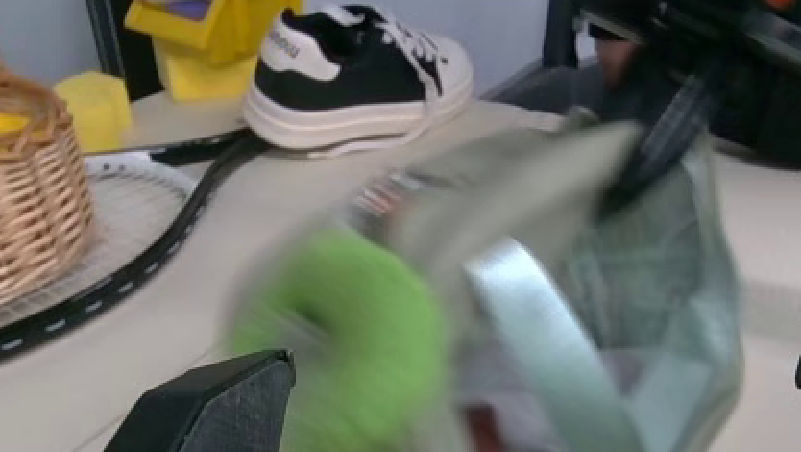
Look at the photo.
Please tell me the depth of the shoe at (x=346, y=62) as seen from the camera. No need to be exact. 67cm
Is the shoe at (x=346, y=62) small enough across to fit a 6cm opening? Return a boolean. false
